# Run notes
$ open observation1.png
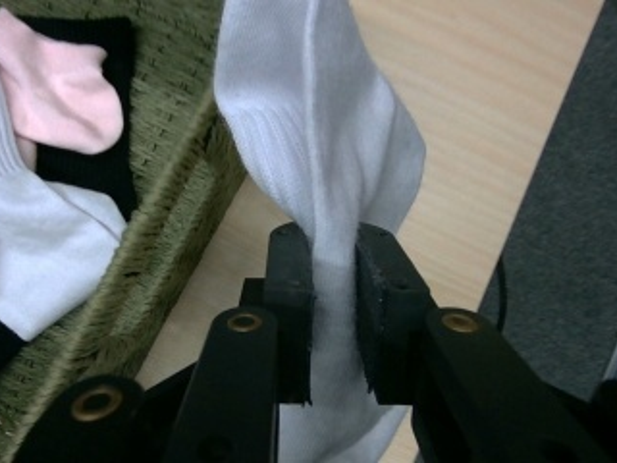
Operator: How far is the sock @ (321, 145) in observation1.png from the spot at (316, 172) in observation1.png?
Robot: 0.6 cm
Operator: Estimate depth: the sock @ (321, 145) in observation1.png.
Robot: 9.2 cm
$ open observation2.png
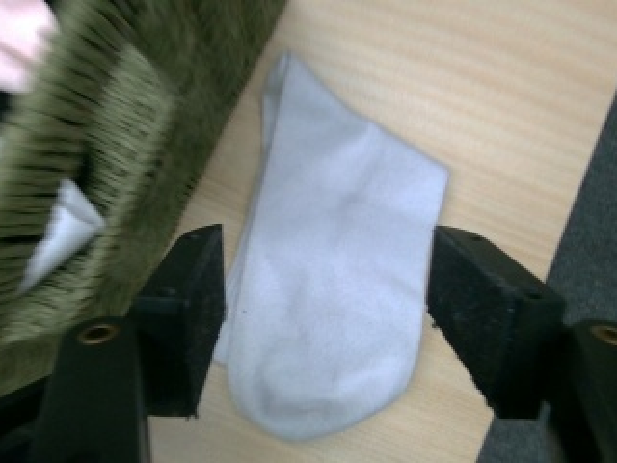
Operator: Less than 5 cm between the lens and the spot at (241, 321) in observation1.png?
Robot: no
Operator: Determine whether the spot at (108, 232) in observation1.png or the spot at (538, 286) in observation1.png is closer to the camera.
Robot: the spot at (108, 232) in observation1.png
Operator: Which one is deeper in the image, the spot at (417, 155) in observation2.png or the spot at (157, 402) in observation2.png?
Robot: the spot at (417, 155) in observation2.png
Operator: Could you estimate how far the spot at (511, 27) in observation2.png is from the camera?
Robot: 20.3 cm
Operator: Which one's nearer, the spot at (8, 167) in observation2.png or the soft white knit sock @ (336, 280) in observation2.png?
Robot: the spot at (8, 167) in observation2.png
